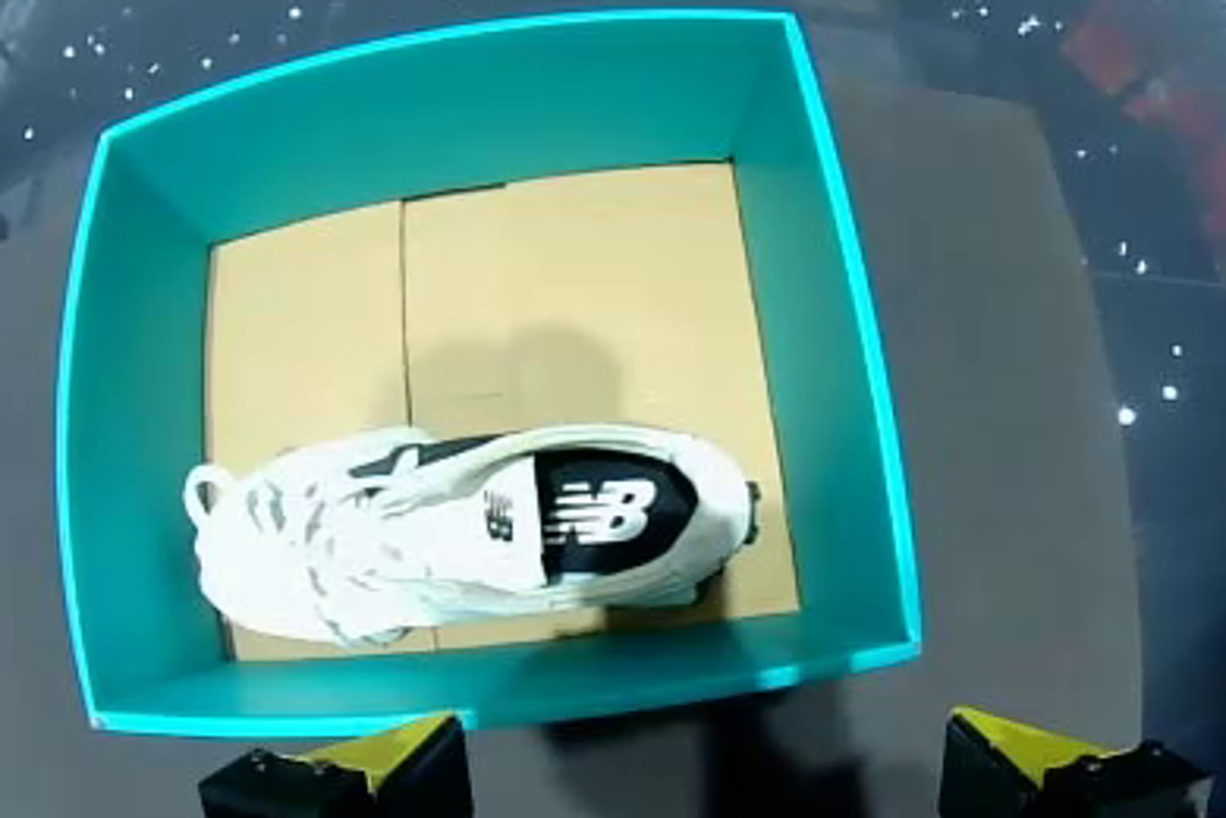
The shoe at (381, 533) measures 7.6 centimeters across.
